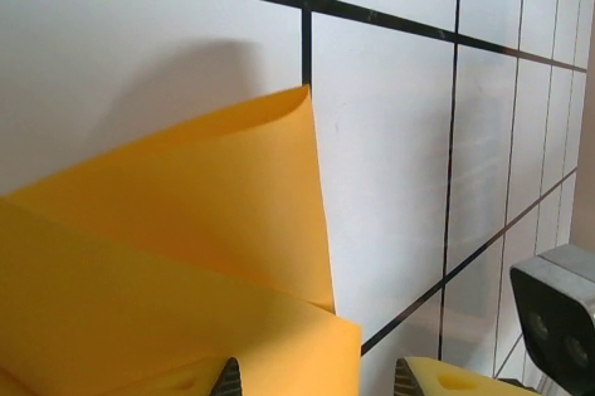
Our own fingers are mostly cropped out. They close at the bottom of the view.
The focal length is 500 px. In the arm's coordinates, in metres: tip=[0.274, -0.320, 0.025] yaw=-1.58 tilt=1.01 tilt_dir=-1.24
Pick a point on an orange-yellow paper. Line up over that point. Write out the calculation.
Orange-yellow paper: pixel (83, 314)
Where the gripper would land: (255, 356)
Error right in the image ≈ -0.034 m
Error up in the image ≈ 0.021 m
Image right, in the arm's axes = (cos(yaw), sin(yaw)) = (cos(-1.58), sin(-1.58)) = (-0.009, -1.000)
Image up, in the arm's axes = (-sin(yaw), cos(yaw)) = (1.000, -0.009)
Move = error right · image right + error up · image up = -0.034 · (-0.009, -1.000) + 0.021 · (1.000, -0.009) = (0.021, 0.034) m
New position = tip + move = (0.274, -0.320) + (0.021, 0.034) = (0.295, -0.286) m
Length of the move = √(0.021² + 0.034²) = 0.040 m
Already lined up (within 0.02 m)? 0.040 ≥ 0.02, so no
